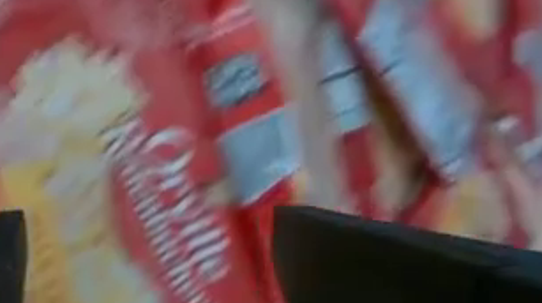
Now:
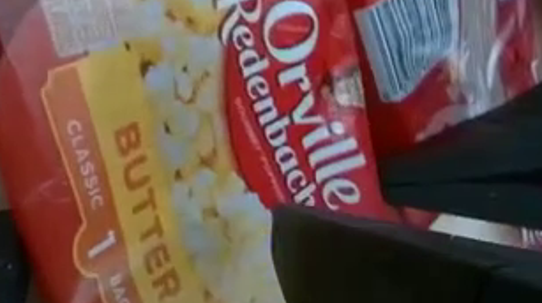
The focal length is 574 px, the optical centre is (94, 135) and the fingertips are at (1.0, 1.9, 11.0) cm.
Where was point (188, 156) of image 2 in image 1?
[81, 238]
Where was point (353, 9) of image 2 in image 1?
[213, 137]
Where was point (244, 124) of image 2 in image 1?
[128, 217]
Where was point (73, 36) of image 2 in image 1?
out of view
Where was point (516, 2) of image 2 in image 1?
[356, 133]
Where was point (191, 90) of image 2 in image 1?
[82, 193]
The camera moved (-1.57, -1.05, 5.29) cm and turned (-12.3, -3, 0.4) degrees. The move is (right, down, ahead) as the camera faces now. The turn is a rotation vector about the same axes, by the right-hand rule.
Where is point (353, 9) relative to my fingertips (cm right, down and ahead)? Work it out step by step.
Match in image 1: (213, 137)
Lens distortion: small
With the camera's turn undone = (213, 137) rotated by (12.3, 3, -0.4) degrees = (248, 10)
Shift in x = 248 − 353 = -105 px
Pixels from centre = 248 − 94 = 154 px
Depth = (focal length × move right − pixels from centre × move ahead) ÷ shift = (574 × (-1.57) − 154 × 5.29) ÷ (-105) = (-901.18 − 814.66) ÷ (-105) = -1715.84 ÷ (-105) = 16.3 cm
Right of the camera = (x − centre x) × depth ÷ focal length = (353 − 94) × 16.3 ÷ 574 = 7.4 cm
Down from the camera = (y − centre y) × depth ÷ focal length = (9 − 135) × 16.3 ÷ 574 = -3.6 cm
Offset = (right, down, depth) − fingertips = (7.4, -3.6, 16.3) − (1.0, 1.9, 11.0) = (6.4, -5.5, 5.3) cm
Between the fingers? no
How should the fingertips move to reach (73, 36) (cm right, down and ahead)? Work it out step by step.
Match in image 1: out of view, so can't triangulate
Depth ≈ 9.9 cm
Right of the camera = (x − centre x) × depth ÷ focal length = (73 − 94) × 9.9 ÷ 574 = -0.4 cm
Down from the camera = (y − centre y) × depth ÷ focal length = (36 − 135) × 9.9 ÷ 574 = -1.7 cm
Offset = (right, down, depth) − fingertips = (-0.4, -1.7, 9.9) − (1.0, 1.9, 11.0) = (-1.4, -3.6, -1.1) cm
Between the fingers? no
